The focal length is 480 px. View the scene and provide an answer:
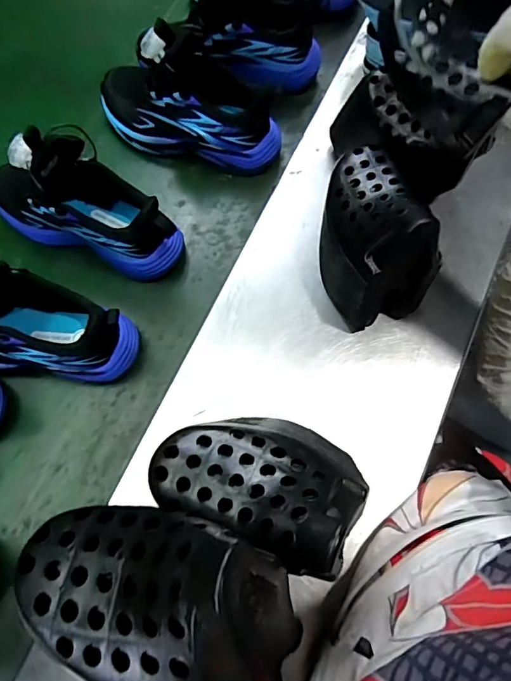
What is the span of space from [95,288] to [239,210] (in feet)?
0.573

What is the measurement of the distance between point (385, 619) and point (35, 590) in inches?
9.14

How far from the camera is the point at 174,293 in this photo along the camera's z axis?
1.640 ft

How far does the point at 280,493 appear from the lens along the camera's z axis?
10.73 inches

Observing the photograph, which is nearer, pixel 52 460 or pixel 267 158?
pixel 52 460

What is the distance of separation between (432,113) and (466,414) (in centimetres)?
56.7

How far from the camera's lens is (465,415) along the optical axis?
0.782m

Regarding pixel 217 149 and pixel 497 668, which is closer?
pixel 497 668

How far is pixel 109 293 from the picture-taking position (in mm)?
497

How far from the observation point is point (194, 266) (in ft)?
1.652

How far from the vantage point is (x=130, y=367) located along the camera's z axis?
47.0 centimetres

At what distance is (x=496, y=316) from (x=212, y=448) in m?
0.486

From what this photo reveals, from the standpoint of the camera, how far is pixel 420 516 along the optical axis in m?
0.397

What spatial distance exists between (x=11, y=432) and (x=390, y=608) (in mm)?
363

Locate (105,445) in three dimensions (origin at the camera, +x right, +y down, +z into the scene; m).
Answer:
(-0.141, 0.099, 0.453)

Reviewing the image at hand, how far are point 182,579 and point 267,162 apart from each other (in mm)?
442

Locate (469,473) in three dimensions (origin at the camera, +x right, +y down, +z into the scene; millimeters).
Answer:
(186, 115, 419)

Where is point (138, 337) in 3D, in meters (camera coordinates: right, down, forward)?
(-0.116, -0.003, 0.477)

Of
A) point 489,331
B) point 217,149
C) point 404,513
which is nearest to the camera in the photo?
point 404,513

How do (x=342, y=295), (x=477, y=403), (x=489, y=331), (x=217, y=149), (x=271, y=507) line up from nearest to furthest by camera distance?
1. (x=271, y=507)
2. (x=342, y=295)
3. (x=217, y=149)
4. (x=489, y=331)
5. (x=477, y=403)

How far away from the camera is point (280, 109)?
0.563 m

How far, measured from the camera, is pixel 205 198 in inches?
20.96

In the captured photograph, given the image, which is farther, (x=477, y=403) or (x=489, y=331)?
(x=477, y=403)
